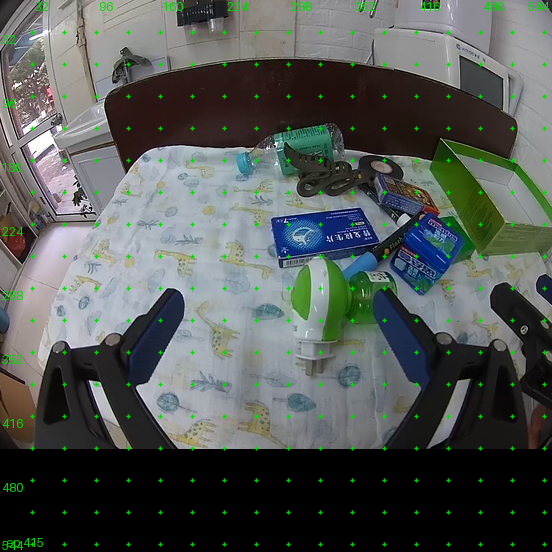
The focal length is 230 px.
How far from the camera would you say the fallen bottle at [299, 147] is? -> 286mm
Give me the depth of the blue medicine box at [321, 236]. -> 226mm
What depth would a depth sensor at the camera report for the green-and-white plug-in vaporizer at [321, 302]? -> 144mm
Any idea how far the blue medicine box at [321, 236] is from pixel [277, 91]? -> 217mm
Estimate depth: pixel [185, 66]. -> 635mm
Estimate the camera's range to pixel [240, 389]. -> 142mm
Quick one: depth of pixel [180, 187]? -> 325mm
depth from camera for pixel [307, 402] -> 134mm
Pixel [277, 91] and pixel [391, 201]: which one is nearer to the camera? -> pixel [391, 201]
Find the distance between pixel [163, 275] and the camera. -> 219mm
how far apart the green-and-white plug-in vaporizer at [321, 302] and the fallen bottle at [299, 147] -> 209mm
